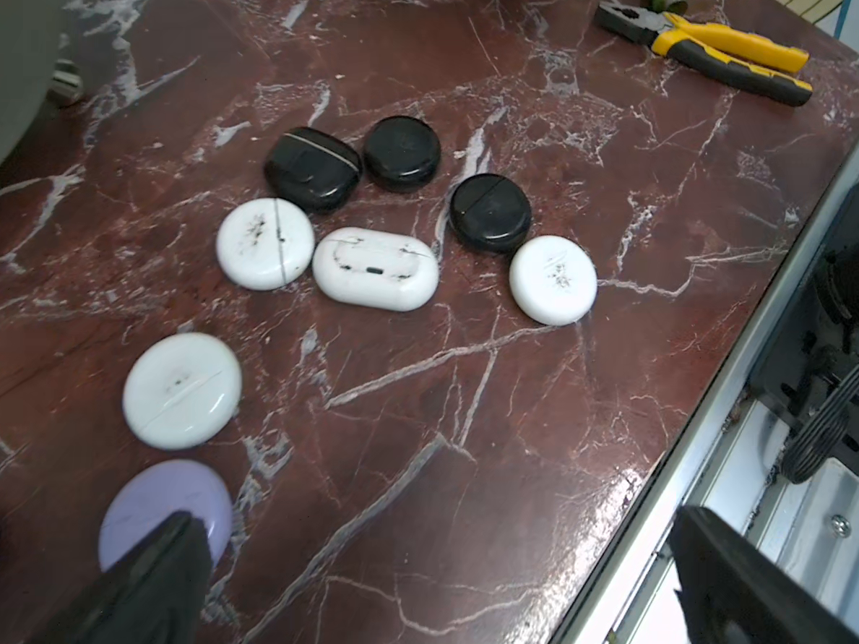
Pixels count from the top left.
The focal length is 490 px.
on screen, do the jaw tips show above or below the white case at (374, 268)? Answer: below
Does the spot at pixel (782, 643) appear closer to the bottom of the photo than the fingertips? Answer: yes
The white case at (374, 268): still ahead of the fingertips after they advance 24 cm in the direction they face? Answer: no
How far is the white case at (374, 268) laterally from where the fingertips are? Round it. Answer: 3 cm left
